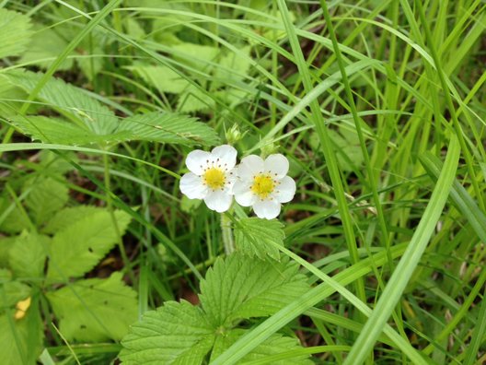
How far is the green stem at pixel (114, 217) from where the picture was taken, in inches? I'd say 13.8in.
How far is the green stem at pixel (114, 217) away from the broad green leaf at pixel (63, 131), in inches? Around 2.4in, point to point.
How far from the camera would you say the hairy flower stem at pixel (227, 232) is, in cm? The camera is 30.2cm from the hairy flower stem at pixel (227, 232).
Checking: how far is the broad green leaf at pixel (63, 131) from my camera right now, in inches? Close to 11.8in.
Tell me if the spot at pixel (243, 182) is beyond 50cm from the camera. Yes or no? No
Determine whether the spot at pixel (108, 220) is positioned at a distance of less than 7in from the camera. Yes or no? No
